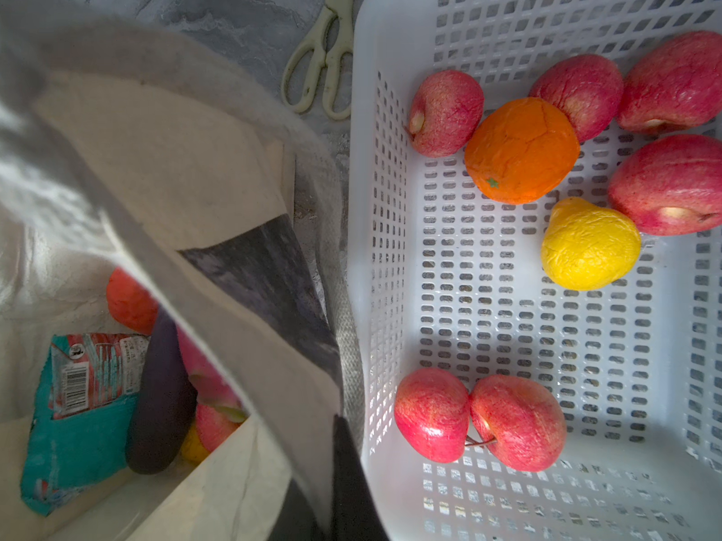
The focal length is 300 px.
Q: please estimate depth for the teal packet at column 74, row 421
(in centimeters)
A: roughly 20.4 centimeters
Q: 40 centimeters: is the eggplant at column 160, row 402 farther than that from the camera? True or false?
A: false
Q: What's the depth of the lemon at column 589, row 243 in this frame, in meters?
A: roughly 0.217 meters
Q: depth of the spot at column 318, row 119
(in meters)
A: roughly 0.301 meters
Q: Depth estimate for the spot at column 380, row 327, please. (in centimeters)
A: roughly 22.4 centimeters
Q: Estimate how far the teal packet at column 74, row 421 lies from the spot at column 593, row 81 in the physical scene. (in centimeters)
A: roughly 42.3 centimeters
